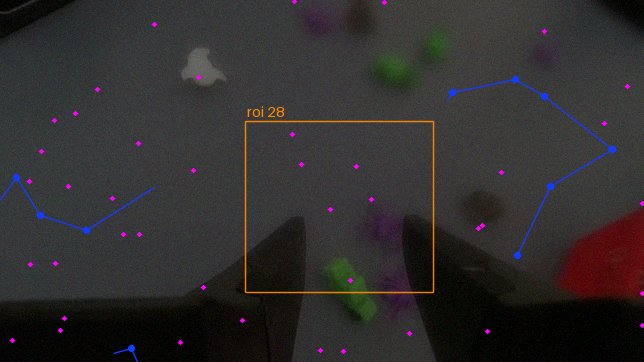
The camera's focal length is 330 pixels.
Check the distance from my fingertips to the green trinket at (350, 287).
Around 6 cm to the green trinket at (350, 287).

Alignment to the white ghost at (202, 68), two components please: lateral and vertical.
Move 8 cm left and 5 cm up to align with the white ghost at (202, 68).

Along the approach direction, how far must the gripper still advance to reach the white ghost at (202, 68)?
It's 11 cm.

